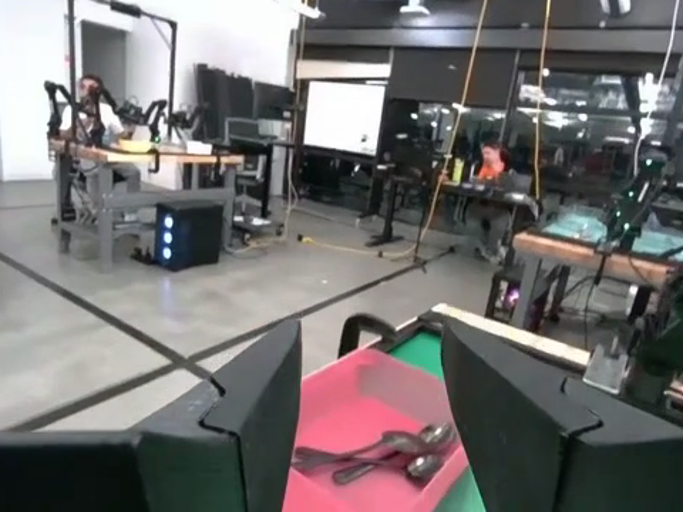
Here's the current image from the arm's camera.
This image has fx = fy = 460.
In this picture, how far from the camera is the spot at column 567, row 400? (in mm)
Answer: 67 millimeters
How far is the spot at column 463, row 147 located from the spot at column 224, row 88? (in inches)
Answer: 90.5 inches
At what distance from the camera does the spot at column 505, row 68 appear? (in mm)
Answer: 4521 millimeters
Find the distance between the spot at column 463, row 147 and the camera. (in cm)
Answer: 452.1 centimeters
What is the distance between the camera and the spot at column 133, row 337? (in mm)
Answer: 2209 millimeters
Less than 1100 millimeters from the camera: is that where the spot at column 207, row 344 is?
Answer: no
